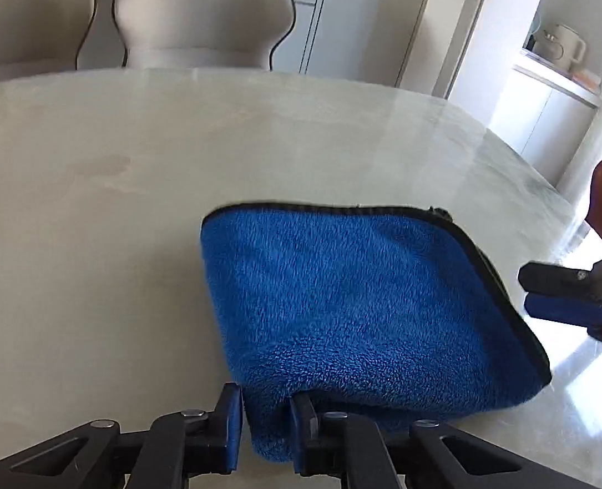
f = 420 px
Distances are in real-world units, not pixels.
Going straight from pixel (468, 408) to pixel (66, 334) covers 0.205 meters.
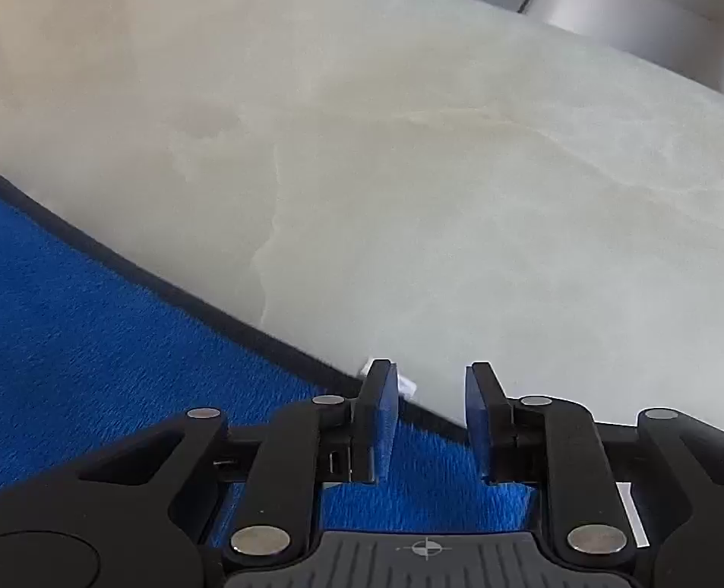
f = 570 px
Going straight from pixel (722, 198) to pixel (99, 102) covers 0.410 meters.
